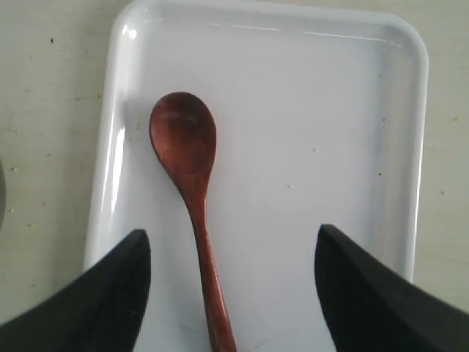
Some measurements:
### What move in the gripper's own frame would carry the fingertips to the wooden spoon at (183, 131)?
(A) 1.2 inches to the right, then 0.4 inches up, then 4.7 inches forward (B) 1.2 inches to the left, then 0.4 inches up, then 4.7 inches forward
(B) 1.2 inches to the left, then 0.4 inches up, then 4.7 inches forward

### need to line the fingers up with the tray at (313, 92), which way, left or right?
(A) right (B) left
(A) right

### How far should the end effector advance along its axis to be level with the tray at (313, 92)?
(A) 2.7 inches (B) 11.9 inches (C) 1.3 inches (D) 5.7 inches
(D) 5.7 inches

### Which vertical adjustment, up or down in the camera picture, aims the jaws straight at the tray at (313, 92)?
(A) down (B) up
(B) up

